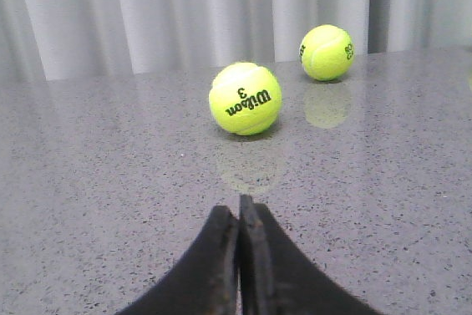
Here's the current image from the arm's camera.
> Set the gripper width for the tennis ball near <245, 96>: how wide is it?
Looks like 6.6 cm.
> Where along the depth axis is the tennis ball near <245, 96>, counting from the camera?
The tennis ball near <245, 96> sits about 35.9 cm away.
